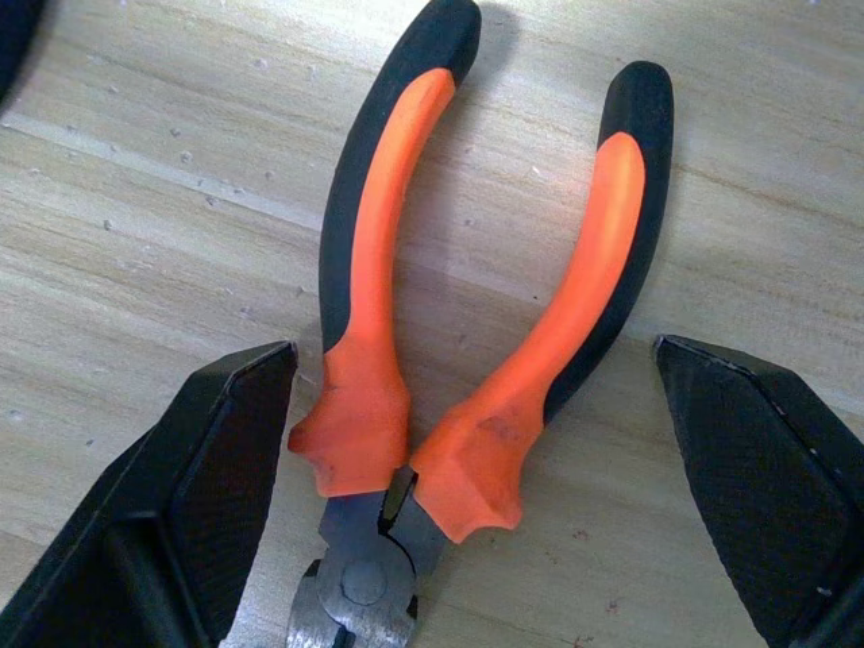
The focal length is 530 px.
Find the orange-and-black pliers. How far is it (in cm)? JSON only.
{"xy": [394, 512], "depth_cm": 9.3}
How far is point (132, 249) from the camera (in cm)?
11.0
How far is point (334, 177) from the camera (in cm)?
10.0
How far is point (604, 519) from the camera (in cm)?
10.5
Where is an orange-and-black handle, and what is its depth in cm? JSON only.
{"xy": [469, 459], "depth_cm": 9.1}
